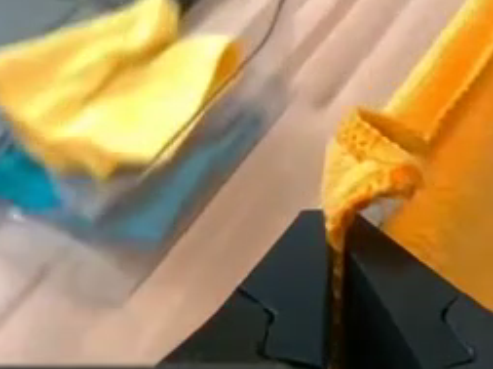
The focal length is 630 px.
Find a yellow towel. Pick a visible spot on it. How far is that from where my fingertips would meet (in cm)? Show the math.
Where the fingertips would meet: pixel (342, 245), depth ~ 11.0 cm
Yellow towel: pixel (104, 86), depth ~ 46.1 cm
Ahead = object depth - fingertip depth = 46.1 - 11.0 = 35.1 cm
Right of the fingertips ~ -14.1 cm
Down from the fingertips ~ -5.4 cm
Total distance = sqrt(ahead**2 + right**2 + down**2) = sqrt(35.1**2 + (-14.1)**2 + (-5.4)**2) = 38.2 cm
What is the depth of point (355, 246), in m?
0.088
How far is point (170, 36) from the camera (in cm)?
48.7
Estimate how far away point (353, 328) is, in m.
0.086
